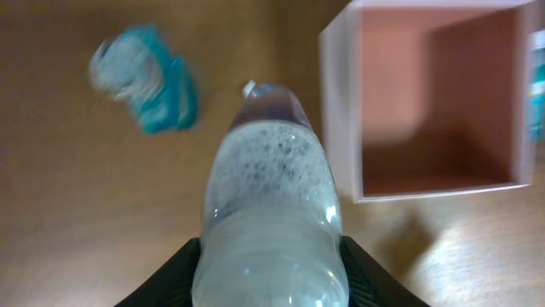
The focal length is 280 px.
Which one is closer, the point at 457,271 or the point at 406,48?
the point at 406,48

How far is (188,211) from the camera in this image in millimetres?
343

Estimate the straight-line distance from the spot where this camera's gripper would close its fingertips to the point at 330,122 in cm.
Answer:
24.6

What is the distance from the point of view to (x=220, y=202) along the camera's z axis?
80 mm

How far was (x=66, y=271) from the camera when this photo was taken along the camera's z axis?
13.01 inches

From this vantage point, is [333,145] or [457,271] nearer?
[333,145]

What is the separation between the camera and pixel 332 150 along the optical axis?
0.320 metres

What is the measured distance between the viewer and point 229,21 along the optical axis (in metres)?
0.330

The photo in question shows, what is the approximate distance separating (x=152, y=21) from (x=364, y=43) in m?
0.259

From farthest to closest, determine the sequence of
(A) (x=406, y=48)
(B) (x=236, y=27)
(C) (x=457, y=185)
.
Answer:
(A) (x=406, y=48)
(B) (x=236, y=27)
(C) (x=457, y=185)

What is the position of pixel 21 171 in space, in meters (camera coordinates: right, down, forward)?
(-0.290, 0.020, 0.315)

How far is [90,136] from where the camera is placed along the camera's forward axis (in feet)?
1.054

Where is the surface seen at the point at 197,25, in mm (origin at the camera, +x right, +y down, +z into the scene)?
(-89, -153, 326)

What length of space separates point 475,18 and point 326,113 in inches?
7.63

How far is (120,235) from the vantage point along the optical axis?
13.18 inches

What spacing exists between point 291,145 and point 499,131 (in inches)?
13.59

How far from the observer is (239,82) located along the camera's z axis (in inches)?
13.28

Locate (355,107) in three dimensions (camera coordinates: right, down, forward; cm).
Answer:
(7.8, -4.5, 26.1)

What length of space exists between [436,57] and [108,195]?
45.2 centimetres

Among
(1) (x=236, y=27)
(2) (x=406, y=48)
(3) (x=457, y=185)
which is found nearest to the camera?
(3) (x=457, y=185)

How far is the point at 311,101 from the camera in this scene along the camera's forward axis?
350 millimetres

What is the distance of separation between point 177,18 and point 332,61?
0.188 meters

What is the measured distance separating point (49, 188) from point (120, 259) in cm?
11.8

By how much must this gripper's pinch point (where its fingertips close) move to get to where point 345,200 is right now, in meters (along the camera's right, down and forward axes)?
(0.096, 0.028, 0.272)

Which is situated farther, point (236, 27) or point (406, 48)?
point (406, 48)

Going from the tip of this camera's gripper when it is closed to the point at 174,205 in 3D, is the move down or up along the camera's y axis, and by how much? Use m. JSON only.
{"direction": "down", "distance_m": 0.030}

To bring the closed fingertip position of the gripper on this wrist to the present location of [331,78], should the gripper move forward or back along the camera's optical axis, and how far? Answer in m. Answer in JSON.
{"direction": "forward", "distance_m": 0.213}
